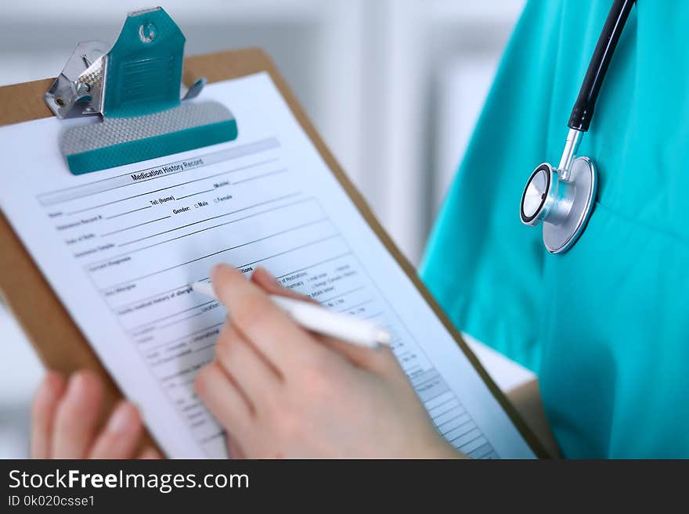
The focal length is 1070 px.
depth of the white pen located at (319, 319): 0.63 m
